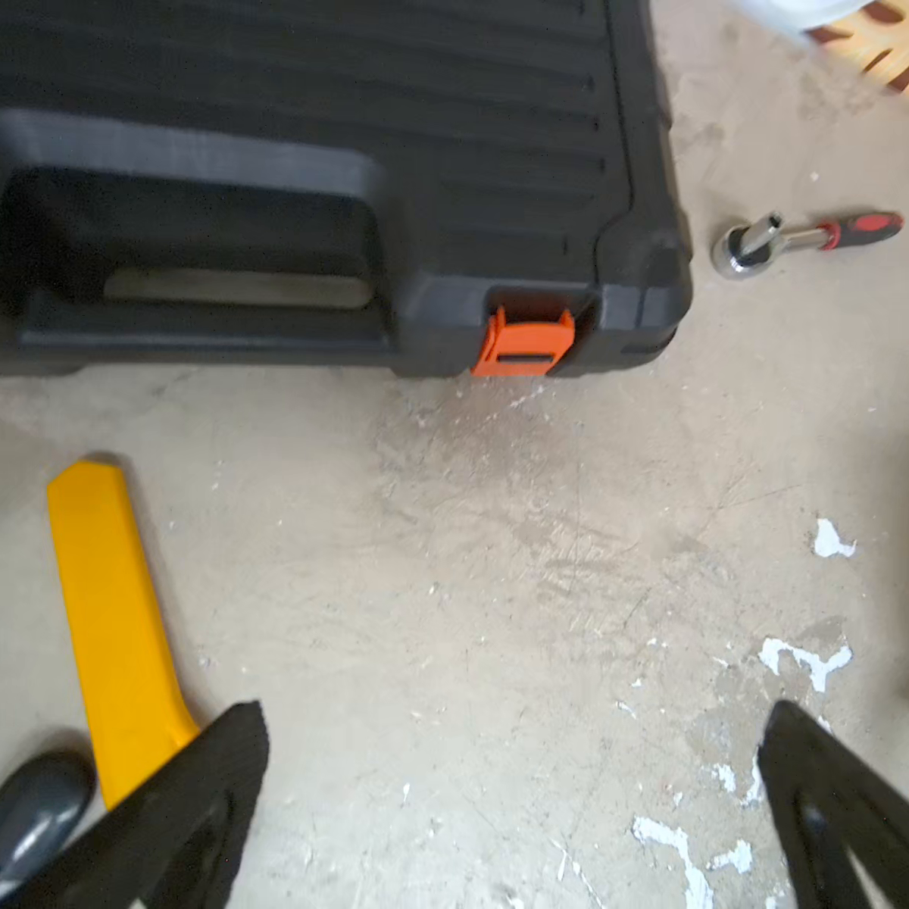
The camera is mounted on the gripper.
Q: distance gripper fingertips→the black case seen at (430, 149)?
(1) 17.4cm (2) 9.5cm (3) 31.9cm
A: 1
